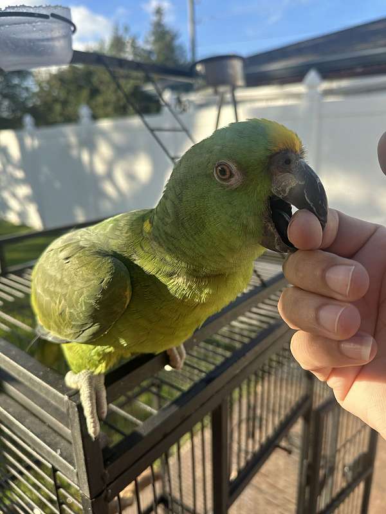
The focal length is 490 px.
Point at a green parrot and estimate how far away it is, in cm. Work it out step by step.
Location: (170, 255)
Edge pixels: (62, 347), (299, 144)
Apparent span = √((299 − 62)² + (347 − 144)²) = 312 px
Actual span ≈ 21.0 cm
Depth = focal length × actual span ÷ apparent span = 490 × 21.0 ÷ 312 = 33.0 cm
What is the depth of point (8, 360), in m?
0.31
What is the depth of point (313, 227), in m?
0.27
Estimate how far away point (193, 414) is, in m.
0.34
